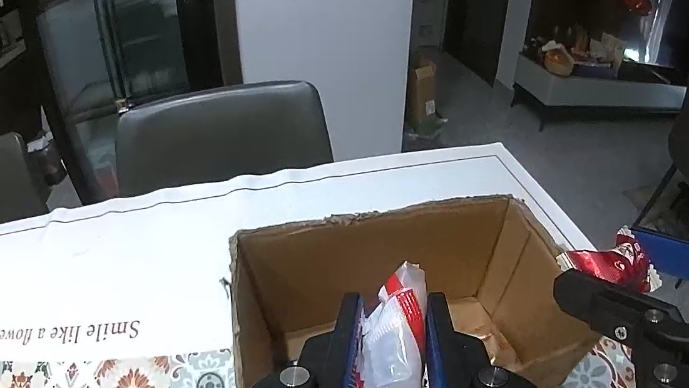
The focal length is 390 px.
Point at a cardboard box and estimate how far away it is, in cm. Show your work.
Position in the image: (420, 107)
Opposite edges: (420, 54), (422, 133)
Apparent size = √((422 − 420)² + (133 − 54)²) = 79 px
True size ≈ 32.5 cm
Distance from the camera = focal length × true size ÷ apparent size = 390 × 32.5 ÷ 79 = 160.4 cm
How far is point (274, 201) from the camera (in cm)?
52.3
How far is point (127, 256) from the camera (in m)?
0.421
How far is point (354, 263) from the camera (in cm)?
31.2
